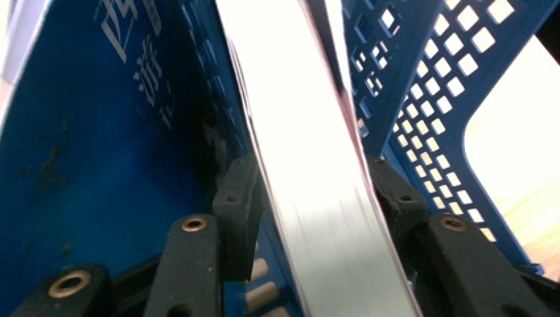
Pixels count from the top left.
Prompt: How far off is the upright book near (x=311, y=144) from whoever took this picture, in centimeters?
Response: Roughly 7.1cm

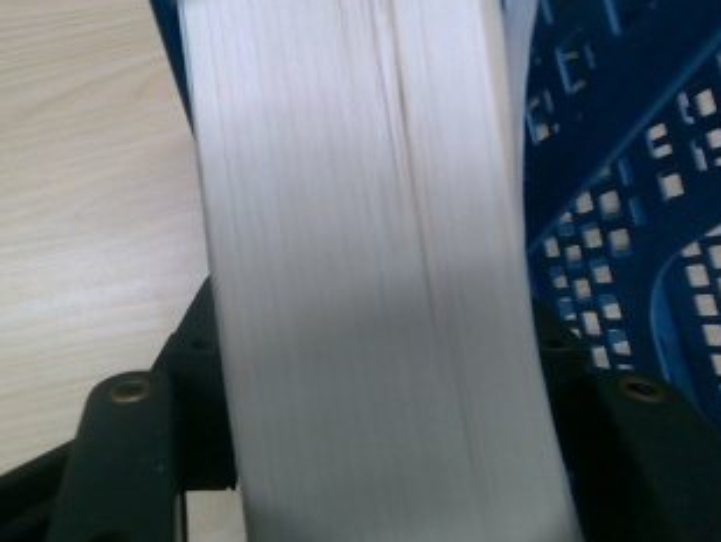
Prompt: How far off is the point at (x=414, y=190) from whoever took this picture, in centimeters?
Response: Roughly 7.0cm

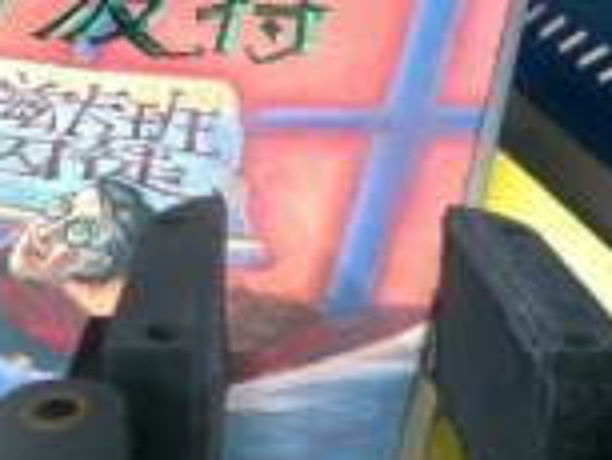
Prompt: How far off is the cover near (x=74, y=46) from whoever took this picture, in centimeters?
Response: Roughly 14.4cm

